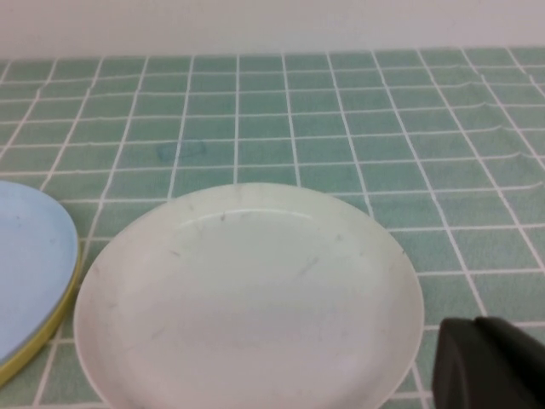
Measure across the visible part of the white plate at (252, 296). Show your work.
Real size ~ 19.8 cm
Edges: (78, 296), (421, 296)
Apparent size = 421 - 78 = 343 px
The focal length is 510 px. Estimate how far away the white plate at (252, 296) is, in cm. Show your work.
Depth = focal length * real size / apparent size = 510 * 19.8 / 343 = 29.4 cm
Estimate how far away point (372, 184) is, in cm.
41.1
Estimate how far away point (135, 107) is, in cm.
50.5
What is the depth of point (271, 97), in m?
0.522
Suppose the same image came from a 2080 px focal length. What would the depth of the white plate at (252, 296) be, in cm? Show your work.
Depth = focal length * real size / apparent size = 2080 * 19.8 / 343 = 120.1 cm
